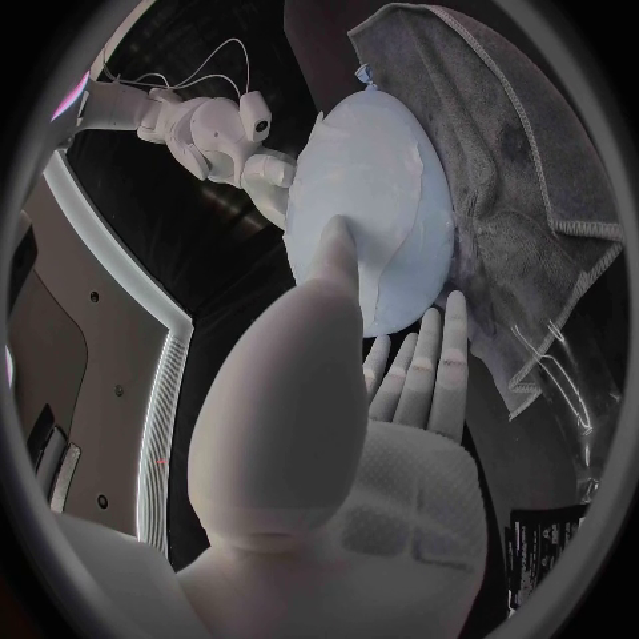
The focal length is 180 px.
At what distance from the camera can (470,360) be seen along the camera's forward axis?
0.670 feet

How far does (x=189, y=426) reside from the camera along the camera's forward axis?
3.012ft

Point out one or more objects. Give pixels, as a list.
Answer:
- masked balloon [380, 200]
- cloth [533, 200]
